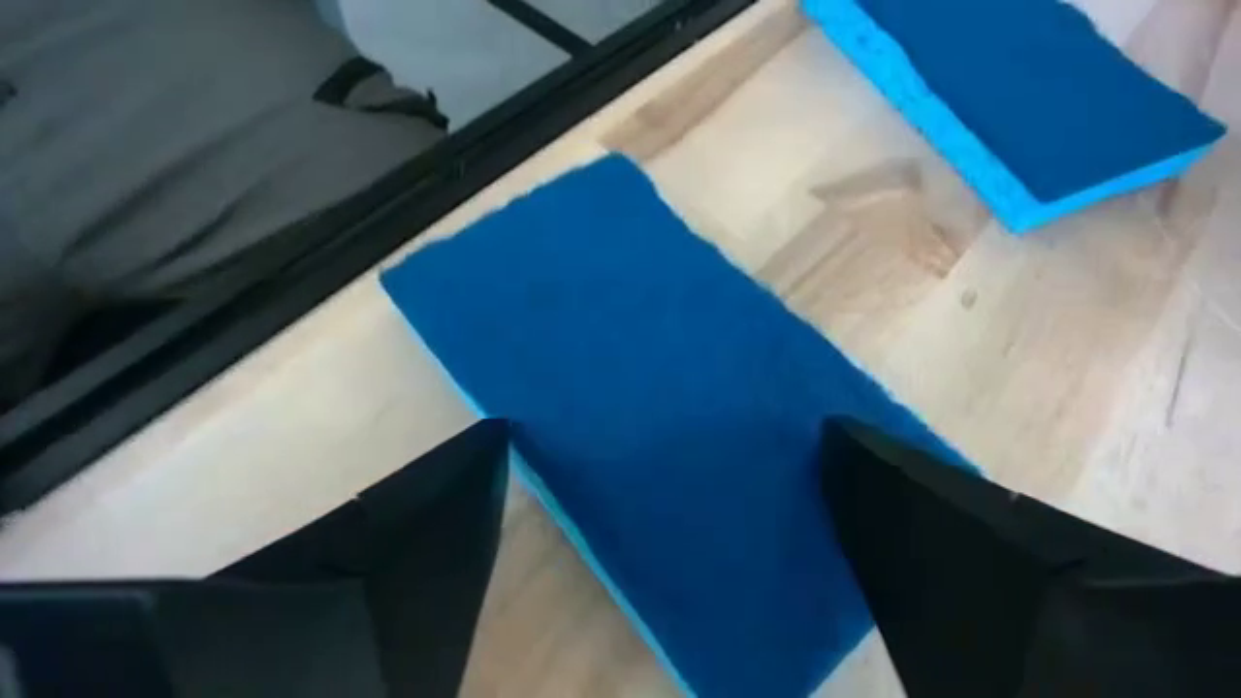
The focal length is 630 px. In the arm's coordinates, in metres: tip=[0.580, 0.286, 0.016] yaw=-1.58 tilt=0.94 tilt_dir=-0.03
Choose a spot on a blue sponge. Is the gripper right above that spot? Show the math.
Blue sponge: at (677, 466)
Spot straight below the gripper: (677, 449)
Gap right in the picture ~ 0.000 m
Gap up in the picture ~ -0.003 m
Picture right, in the arm's axes = (cos(yaw), sin(yaw)) = (cos(-1.58), sin(-1.58)) = (-0.009, -1.000)
Picture up, in the arm's axes = (-sin(yaw), cos(yaw)) = (1.000, -0.009)
Move = gap right * picture right + gap up * picture up = 0.000 * (-0.009, -1.000) + (-0.003) * (1.000, -0.009) = (-0.003, 0.000) m
Target = tip + move = (0.580, 0.286) + (-0.003, 0.000) = (0.577, 0.286) m
Distance to move = sqrt((-0.003)**2 + 0.000**2) = 0.003 m
Lined up (within 0.02 m)? 0.003 < 0.02, so yes
